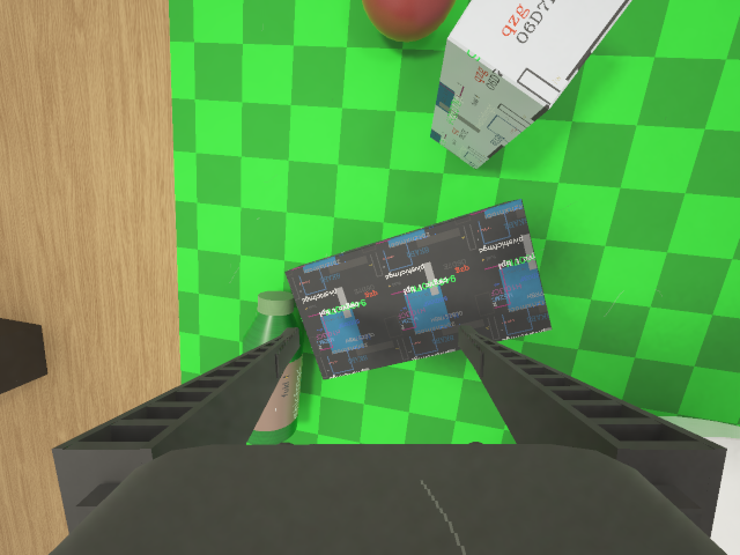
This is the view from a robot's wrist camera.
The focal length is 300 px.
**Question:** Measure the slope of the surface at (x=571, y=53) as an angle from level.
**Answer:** about 0 degrees

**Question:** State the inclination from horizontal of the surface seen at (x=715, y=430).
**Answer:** about 84 degrees

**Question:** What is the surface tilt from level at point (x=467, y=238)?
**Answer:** about 0 degrees

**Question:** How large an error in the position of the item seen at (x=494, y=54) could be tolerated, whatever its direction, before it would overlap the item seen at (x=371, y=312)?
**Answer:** about 3.1 centimetres

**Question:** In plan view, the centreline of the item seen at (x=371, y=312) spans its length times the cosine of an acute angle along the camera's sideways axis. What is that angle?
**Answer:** about 18 degrees

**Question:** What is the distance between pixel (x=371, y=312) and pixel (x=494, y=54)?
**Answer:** about 17.2 centimetres

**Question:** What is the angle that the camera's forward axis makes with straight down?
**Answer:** about 14 degrees

